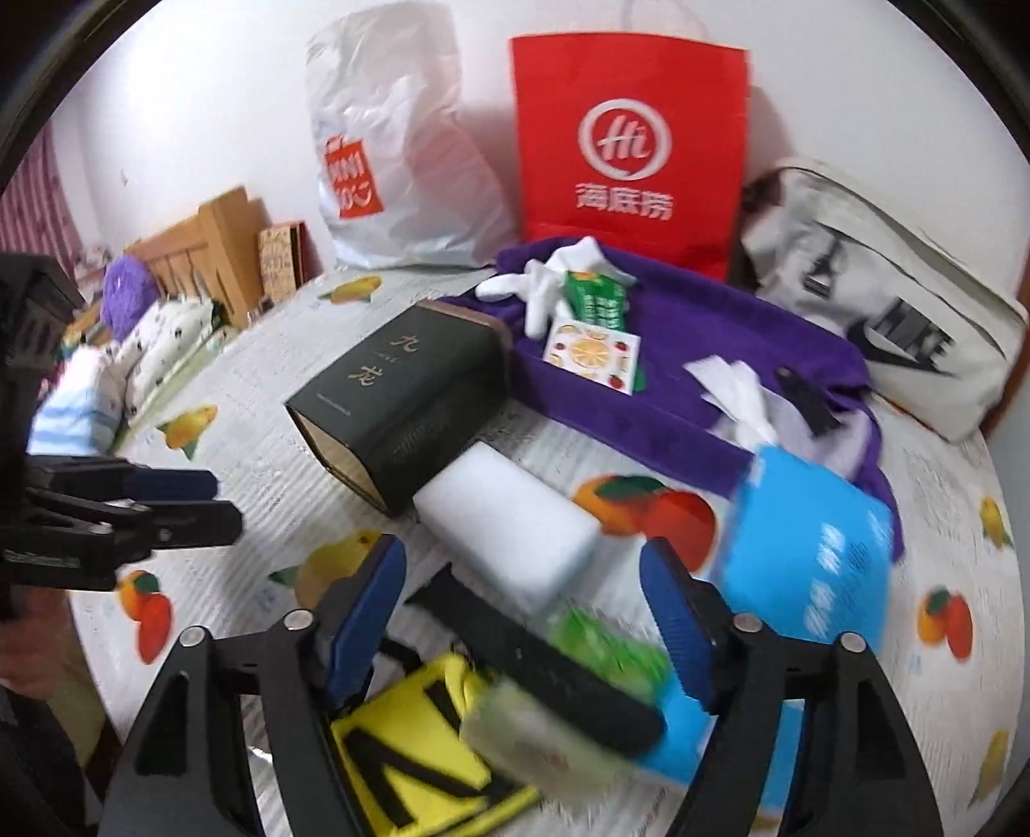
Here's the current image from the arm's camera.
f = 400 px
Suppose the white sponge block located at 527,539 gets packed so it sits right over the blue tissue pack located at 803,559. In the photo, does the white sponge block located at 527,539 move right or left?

right

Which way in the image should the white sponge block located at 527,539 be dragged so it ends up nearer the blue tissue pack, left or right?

right

